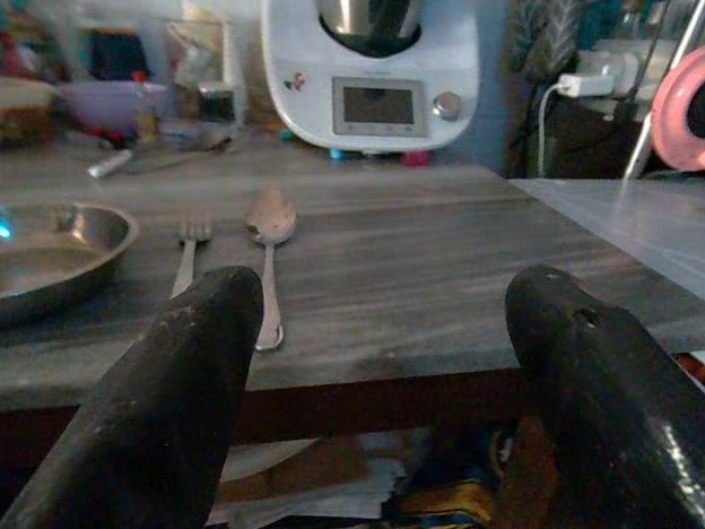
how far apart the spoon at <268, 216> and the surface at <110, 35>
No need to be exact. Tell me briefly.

Estimated: 0.55 m.

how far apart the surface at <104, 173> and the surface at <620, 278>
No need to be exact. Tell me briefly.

Estimated: 0.51 m.

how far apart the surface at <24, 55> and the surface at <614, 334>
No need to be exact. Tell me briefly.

Estimated: 0.88 m.

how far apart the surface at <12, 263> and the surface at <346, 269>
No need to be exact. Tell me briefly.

Estimated: 0.22 m.

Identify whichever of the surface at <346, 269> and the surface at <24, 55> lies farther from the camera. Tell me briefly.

It would be the surface at <24, 55>.

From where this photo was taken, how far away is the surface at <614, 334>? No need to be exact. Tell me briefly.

That's 0.07 m.

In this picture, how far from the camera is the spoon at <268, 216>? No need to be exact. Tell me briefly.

About 0.39 m.

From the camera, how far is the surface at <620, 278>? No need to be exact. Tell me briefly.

The depth is 0.36 m.

